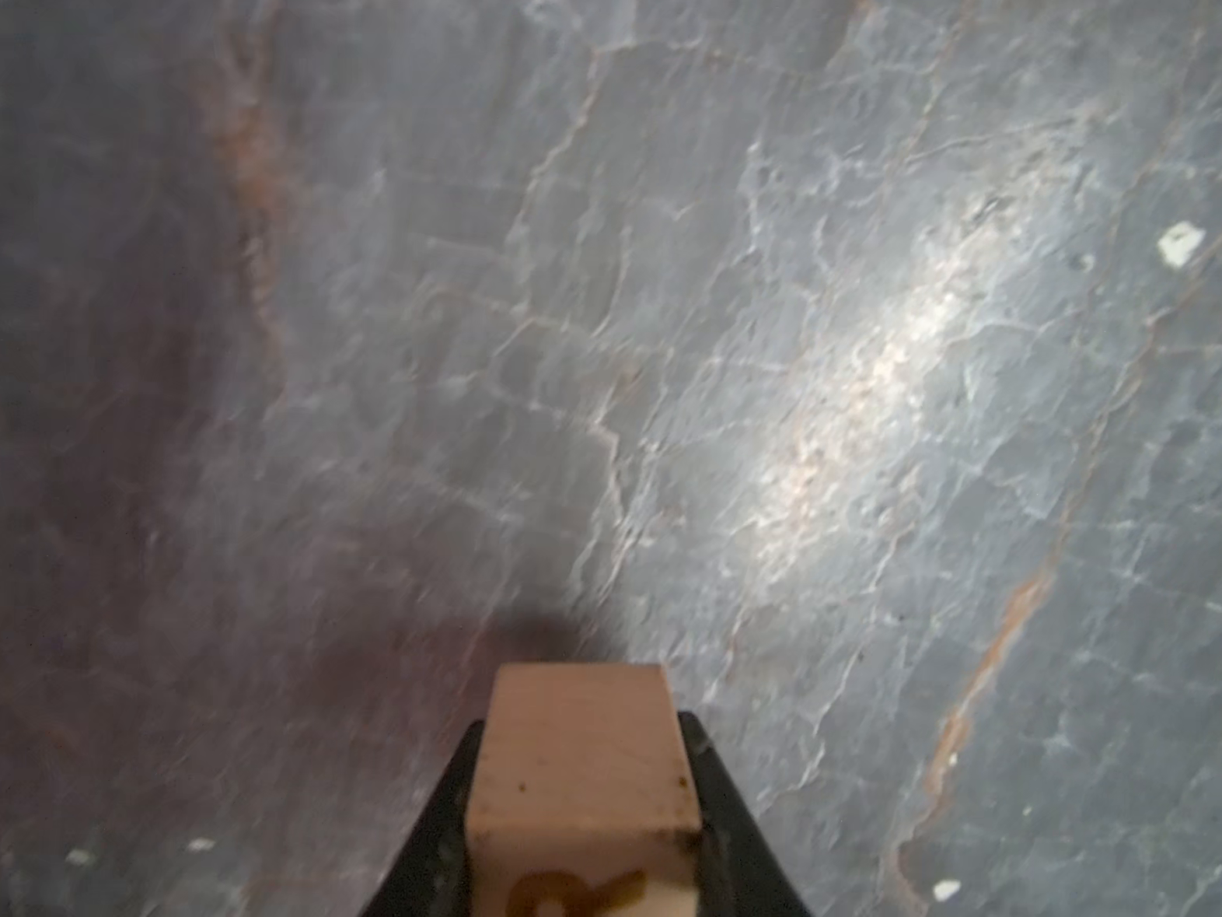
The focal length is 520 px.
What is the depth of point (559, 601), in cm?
11.0
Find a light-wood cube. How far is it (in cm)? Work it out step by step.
Pixel: (583, 808)
Opposite edges: (472, 790), (694, 790)
Apparent span = 694 − 472 = 222 px
Real span ≈ 3.0 cm
Depth = focal length × real span / apparent span = 520 × 3.0 / 222 = 7.0 cm
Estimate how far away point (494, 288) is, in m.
0.094
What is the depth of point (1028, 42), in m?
0.086
